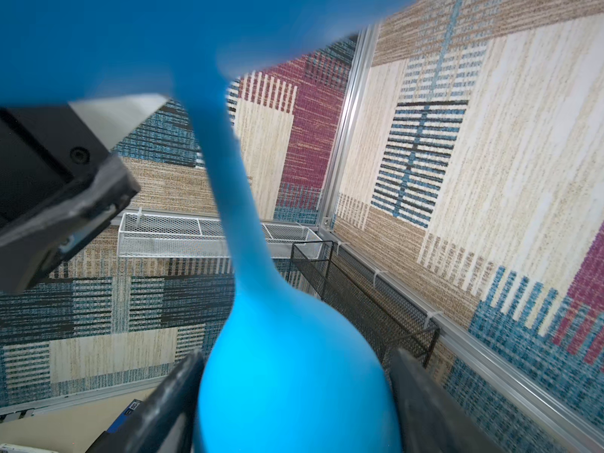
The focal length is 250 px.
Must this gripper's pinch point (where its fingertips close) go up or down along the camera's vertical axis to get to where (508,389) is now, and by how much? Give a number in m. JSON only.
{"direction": "down", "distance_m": 0.149}

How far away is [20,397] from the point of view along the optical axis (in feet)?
1.823

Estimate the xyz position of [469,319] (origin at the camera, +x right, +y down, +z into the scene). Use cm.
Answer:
(27.4, 14.2, 42.6)

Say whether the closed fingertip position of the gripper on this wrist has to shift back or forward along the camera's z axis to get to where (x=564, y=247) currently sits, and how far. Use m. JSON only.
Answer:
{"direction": "forward", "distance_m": 0.232}

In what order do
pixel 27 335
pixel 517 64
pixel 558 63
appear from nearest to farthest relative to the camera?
pixel 558 63 < pixel 517 64 < pixel 27 335

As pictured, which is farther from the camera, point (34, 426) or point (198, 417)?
point (34, 426)

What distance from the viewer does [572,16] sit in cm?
31.8

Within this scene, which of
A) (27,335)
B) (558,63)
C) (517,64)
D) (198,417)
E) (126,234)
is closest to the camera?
(198,417)

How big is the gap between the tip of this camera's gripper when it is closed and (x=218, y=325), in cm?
71.3

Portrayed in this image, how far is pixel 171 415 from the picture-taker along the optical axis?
7.3 centimetres

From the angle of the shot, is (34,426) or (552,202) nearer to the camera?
(552,202)

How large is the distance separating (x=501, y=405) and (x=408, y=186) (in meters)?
0.363

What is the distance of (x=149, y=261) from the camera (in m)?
0.587

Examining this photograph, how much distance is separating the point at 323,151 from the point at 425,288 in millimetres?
408

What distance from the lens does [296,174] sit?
685mm

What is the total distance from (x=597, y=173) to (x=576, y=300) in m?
0.142

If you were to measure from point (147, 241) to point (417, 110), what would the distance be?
595 millimetres

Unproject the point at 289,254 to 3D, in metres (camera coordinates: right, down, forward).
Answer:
(-0.033, 0.066, 0.651)

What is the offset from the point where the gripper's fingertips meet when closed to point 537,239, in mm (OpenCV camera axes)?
(318, -34, 253)

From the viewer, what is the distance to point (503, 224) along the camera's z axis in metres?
0.382

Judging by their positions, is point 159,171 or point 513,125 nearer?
point 513,125

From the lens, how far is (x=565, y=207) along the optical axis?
0.324m

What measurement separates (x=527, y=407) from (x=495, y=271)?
0.530 feet

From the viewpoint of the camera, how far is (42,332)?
0.536m

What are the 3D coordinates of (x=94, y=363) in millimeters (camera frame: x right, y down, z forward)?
(-498, 307, 605)

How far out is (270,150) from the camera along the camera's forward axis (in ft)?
2.062

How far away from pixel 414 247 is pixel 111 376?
780mm
